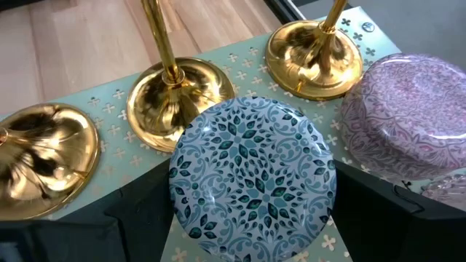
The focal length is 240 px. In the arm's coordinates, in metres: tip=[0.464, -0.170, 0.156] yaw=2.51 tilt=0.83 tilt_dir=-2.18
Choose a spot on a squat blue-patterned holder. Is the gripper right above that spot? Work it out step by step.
Squat blue-patterned holder: pixel (253, 178)
Going straight down, the gripper lands at: (255, 170)
Gap right in the picture ≈ -0.003 m
Gap up in the picture ≈ -0.010 m
Picture right, in the arm's axes = (cos(yaw), sin(yaw)) = (cos(2.51), sin(2.51)) = (-0.807, 0.590)
Picture up, in the arm's axes = (-sin(yaw), cos(yaw)) = (-0.590, -0.807)
Move = gap right × picture right + gap up × picture up = -0.003 × (-0.807, 0.590) + (-0.010) × (-0.590, -0.807) = (0.008, 0.006) m
New position = tip + move = (0.464, -0.170) + (0.008, 0.006) = (0.472, -0.164) m
Distance to move = √(0.008² + 0.006²) = 0.010 m
Lined up (within 0.02 m)? 0.010 < 0.02, so yes
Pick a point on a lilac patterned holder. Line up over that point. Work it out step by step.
Lilac patterned holder: pixel (408, 116)
Going straight down, the gripper lands at: (255, 170)
Gap right in the picture ≈ 0.068 m
Gap up in the picture ≈ 0.021 m
Picture right, in the arm's axes = (cos(yaw), sin(yaw)) = (cos(2.51), sin(2.51)) = (-0.807, 0.590)
Picture up, in the arm's axes = (-sin(yaw), cos(yaw)) = (-0.590, -0.807)
Move = gap right × picture right + gap up × picture up = 0.068 × (-0.807, 0.590) + 0.021 × (-0.590, -0.807) = (-0.067, 0.023) m
New position = tip + move = (0.464, -0.170) + (-0.067, 0.023) = (0.397, -0.147) m
Distance to move = √((-0.067)² + 0.023²) = 0.071 m
Lined up before the move (within 0.02 m)? 0.071 ≥ 0.02, so no
